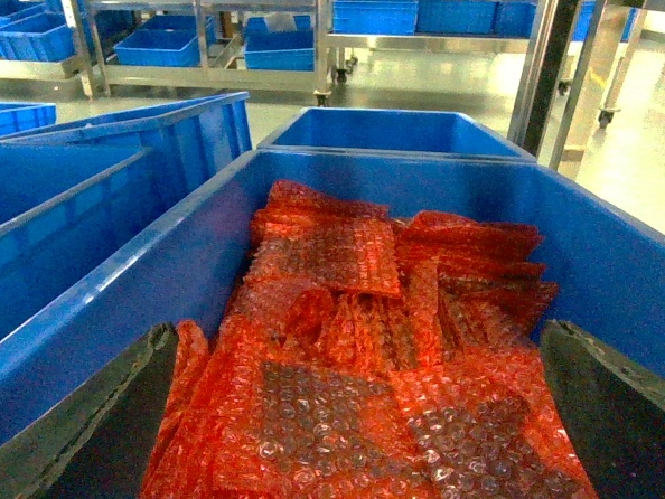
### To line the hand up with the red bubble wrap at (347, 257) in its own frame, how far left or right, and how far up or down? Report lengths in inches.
0.8 in right; 6.5 in down

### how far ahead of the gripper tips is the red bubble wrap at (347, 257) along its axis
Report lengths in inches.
11.6 in

